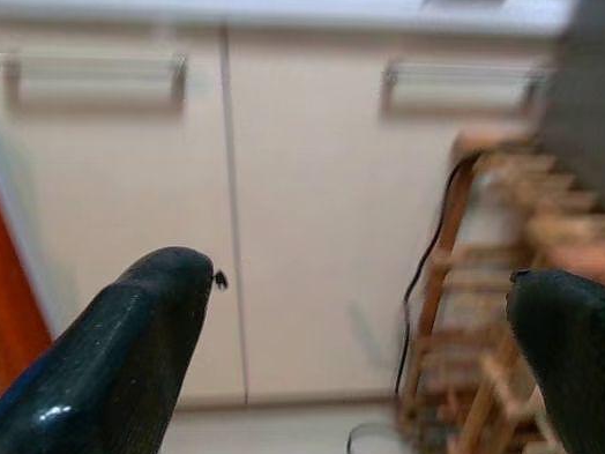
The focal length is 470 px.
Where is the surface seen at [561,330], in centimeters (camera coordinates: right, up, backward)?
(4.7, -1.9, -8.2)

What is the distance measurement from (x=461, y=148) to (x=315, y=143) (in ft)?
0.621

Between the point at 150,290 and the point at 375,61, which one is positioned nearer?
the point at 150,290

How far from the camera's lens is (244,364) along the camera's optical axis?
0.811 meters

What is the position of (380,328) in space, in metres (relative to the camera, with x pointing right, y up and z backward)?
(0.128, -0.168, -0.766)

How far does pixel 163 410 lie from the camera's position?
0.078 m

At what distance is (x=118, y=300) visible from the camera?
7.1cm

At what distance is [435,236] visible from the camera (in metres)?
0.666

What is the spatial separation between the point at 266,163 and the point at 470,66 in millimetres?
278

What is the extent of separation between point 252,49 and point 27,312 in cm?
49.7

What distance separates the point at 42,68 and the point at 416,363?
2.257 feet

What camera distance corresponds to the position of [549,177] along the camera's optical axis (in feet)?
1.909

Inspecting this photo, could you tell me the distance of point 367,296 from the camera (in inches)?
28.75

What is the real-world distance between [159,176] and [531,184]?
481mm

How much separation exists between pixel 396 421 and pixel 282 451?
0.235 m

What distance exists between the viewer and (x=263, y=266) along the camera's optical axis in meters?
0.702

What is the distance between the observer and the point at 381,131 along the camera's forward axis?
0.594m

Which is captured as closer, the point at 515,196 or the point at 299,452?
the point at 515,196

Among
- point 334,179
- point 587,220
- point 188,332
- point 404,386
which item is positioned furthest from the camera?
point 404,386

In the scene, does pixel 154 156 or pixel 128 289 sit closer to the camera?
pixel 128 289

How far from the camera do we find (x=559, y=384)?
82 millimetres

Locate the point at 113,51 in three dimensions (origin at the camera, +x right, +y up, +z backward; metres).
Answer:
(-0.215, 0.200, -0.543)

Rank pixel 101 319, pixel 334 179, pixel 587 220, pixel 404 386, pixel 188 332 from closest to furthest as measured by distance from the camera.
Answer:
pixel 101 319 < pixel 188 332 < pixel 587 220 < pixel 334 179 < pixel 404 386
